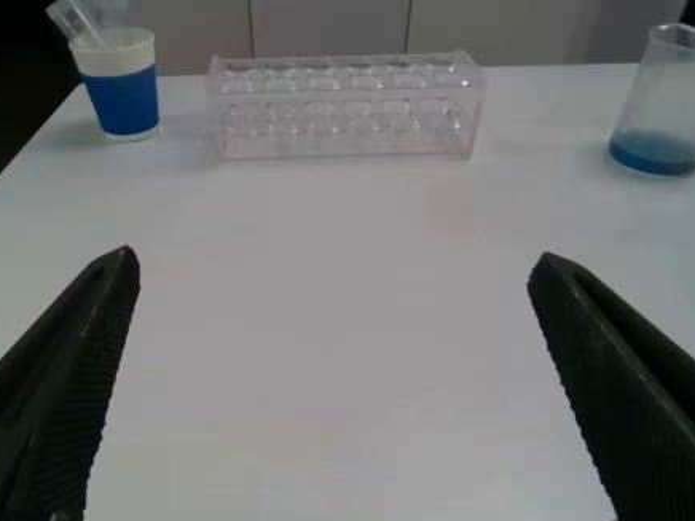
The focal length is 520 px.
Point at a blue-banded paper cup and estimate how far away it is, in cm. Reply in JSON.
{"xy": [115, 66], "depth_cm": 46.4}
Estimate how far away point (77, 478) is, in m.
0.083
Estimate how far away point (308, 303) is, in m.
0.328
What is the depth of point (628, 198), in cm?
41.2
